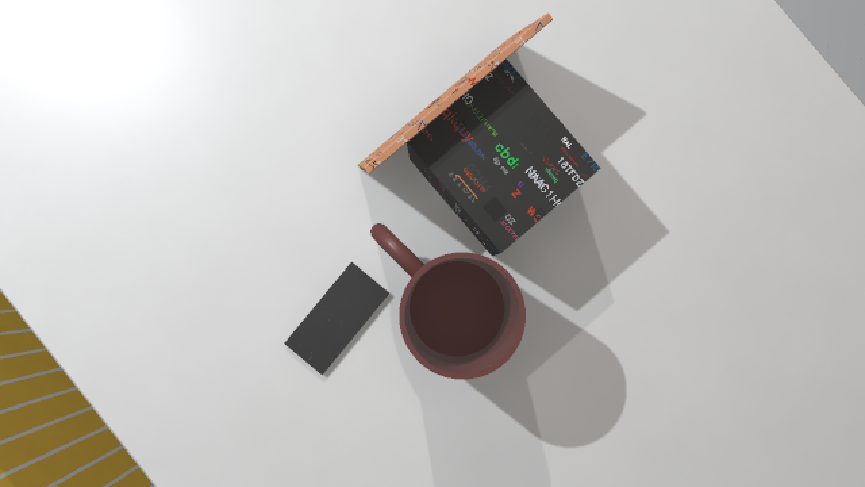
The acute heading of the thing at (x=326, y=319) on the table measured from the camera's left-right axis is 51 degrees.
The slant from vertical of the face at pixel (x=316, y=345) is 90 degrees.
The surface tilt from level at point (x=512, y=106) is 0 degrees.
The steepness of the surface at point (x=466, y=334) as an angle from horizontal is 0 degrees.
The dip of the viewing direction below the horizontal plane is 87 degrees.
